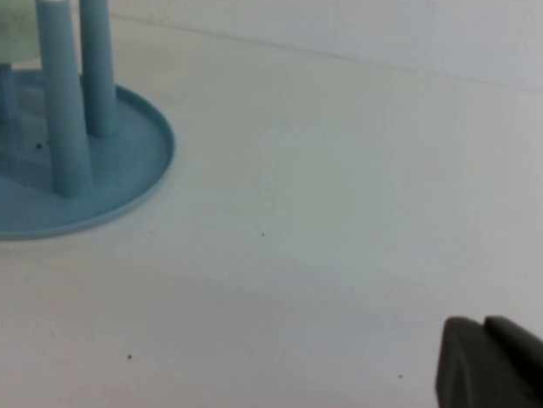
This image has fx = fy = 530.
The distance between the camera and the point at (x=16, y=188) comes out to 33.8 cm.
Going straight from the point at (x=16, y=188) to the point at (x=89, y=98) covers 8.2 cm.
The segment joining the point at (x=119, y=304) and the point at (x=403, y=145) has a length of 28.5 cm.
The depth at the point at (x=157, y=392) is 25.5 cm.
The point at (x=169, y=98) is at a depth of 45.5 cm.
